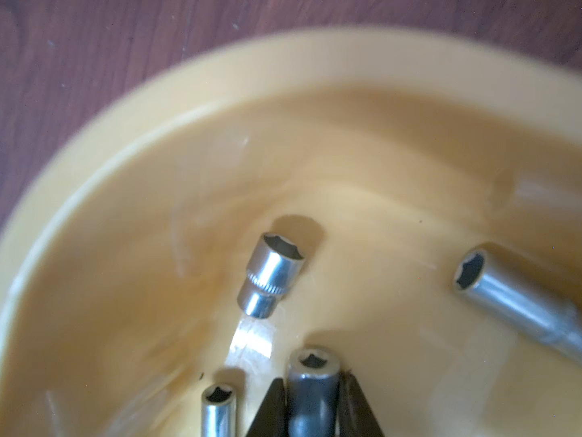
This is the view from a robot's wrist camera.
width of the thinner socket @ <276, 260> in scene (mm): 15
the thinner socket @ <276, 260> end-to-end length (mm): 26
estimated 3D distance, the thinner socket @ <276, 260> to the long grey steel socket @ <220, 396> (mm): 53
